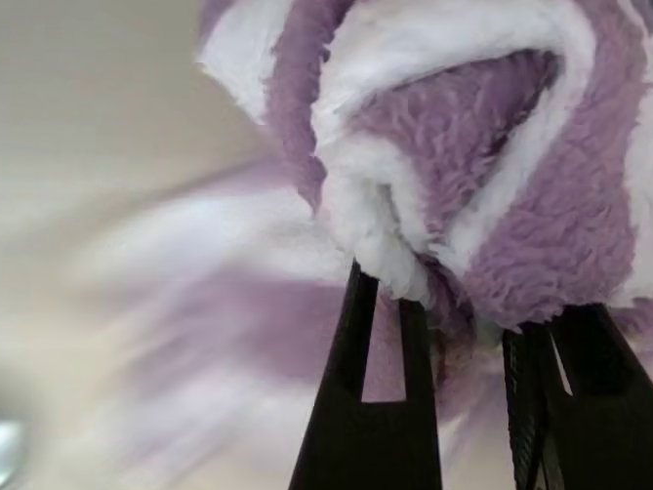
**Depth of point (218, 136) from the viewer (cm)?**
20.0 centimetres

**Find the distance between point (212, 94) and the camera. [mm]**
202 millimetres

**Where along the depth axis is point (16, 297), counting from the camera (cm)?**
29.2 centimetres

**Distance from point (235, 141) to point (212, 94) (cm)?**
1.7 centimetres

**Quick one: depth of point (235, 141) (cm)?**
19.9 centimetres

